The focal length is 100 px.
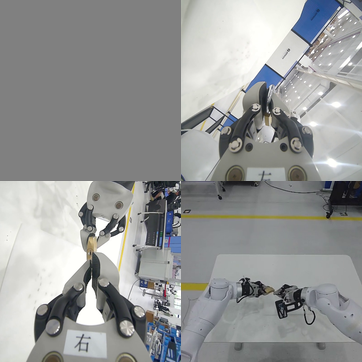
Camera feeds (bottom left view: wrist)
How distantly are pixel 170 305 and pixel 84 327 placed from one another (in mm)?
7691

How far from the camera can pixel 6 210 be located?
173 millimetres

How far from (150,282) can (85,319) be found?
12.441 ft

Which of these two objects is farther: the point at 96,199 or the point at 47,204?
the point at 47,204

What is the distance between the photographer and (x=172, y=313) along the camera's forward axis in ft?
19.06

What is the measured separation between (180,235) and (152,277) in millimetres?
5171

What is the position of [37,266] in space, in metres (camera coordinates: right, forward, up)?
(-0.130, 0.237, 0.012)

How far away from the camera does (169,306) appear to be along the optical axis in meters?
5.87

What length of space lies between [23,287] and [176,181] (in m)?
5.05

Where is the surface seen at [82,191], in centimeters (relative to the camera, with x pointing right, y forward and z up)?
(-2.6, 29.9, 27.5)

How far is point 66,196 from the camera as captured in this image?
261 millimetres

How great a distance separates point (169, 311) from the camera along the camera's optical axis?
5.89 meters

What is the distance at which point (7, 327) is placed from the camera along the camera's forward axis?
0.684 feet

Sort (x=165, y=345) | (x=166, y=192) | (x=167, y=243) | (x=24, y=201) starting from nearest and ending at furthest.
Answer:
(x=24, y=201)
(x=167, y=243)
(x=165, y=345)
(x=166, y=192)

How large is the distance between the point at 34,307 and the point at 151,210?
4.40 meters

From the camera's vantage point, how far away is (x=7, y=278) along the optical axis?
196mm

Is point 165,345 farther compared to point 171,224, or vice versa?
point 165,345

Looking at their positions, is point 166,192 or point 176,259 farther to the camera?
point 166,192

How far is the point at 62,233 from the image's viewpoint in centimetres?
27.3

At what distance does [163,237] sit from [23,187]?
3095mm

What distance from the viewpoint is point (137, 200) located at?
2746mm

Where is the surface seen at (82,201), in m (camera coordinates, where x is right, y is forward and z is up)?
(-0.024, 0.308, 0.242)

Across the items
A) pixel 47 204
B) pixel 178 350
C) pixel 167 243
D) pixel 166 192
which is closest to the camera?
pixel 47 204
